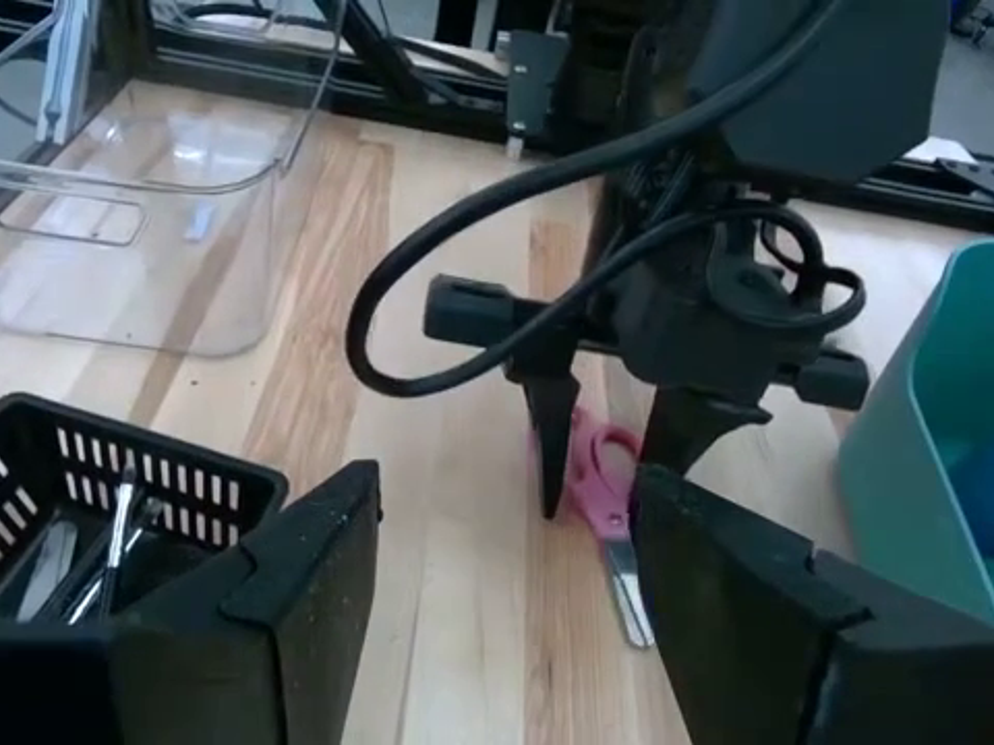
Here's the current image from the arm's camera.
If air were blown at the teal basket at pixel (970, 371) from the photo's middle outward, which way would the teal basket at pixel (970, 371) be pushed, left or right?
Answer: Right.
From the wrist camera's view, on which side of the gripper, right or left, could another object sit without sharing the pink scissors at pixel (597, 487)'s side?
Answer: Left.
